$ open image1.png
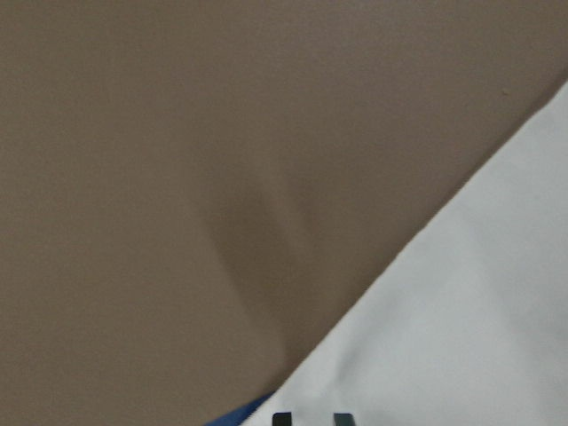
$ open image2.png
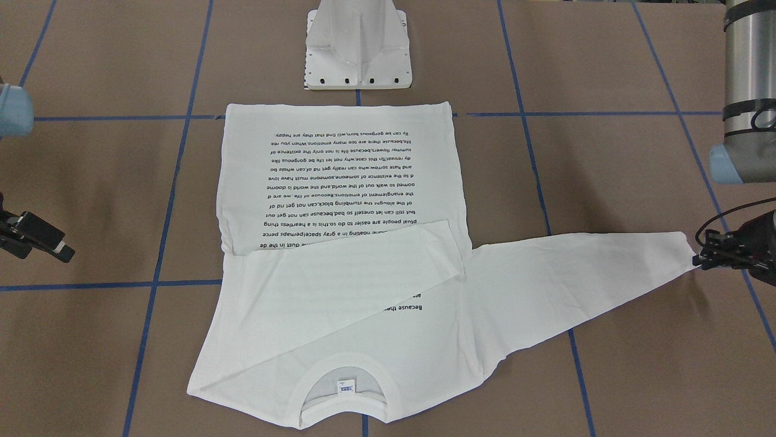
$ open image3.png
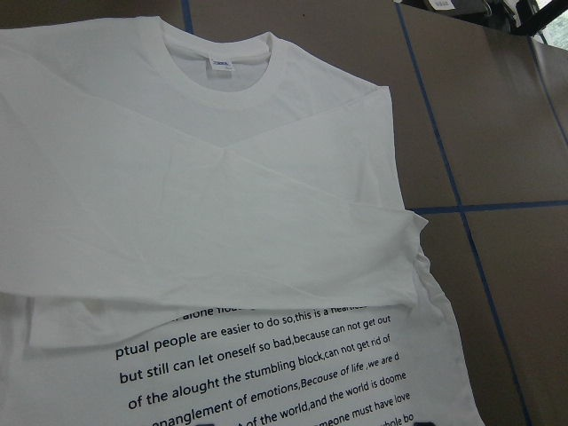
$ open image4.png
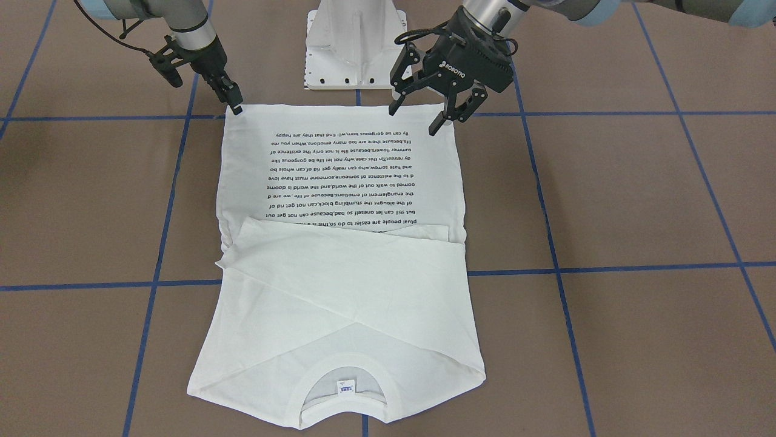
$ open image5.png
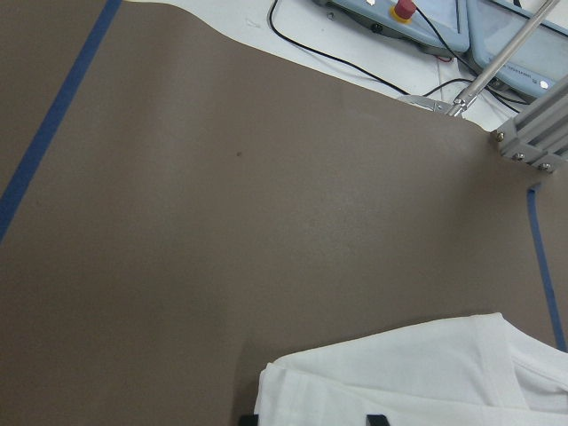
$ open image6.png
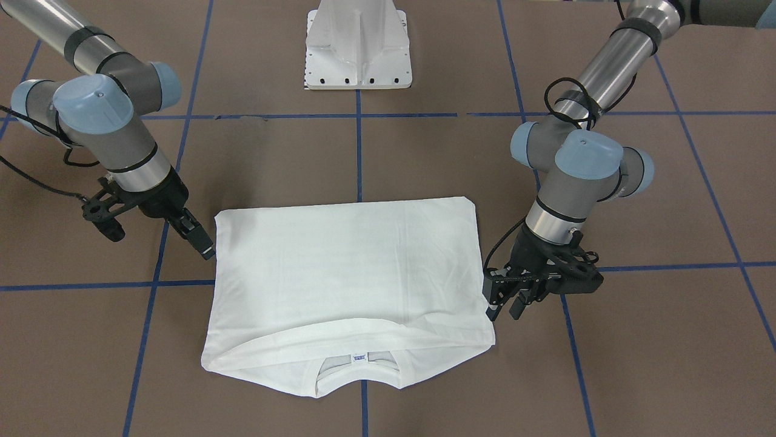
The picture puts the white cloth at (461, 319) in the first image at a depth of eighteen centimetres.
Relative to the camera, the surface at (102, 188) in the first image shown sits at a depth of sixteen centimetres.
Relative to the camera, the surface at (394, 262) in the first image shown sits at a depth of eighteen centimetres.
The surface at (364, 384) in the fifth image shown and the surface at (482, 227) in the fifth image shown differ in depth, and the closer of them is the surface at (364, 384) in the fifth image shown.
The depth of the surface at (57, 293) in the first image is sixteen centimetres.
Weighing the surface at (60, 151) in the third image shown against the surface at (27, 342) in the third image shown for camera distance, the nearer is the surface at (27, 342) in the third image shown.
